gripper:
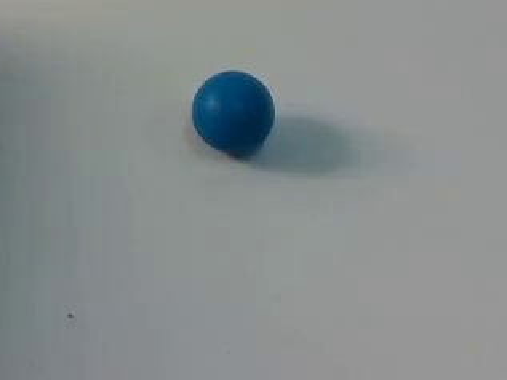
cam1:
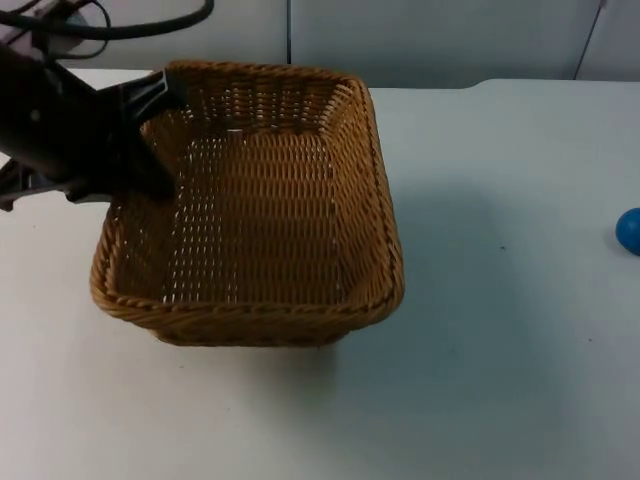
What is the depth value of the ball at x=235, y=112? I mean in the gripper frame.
500 mm
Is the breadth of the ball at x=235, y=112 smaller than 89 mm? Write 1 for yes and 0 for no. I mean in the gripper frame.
1
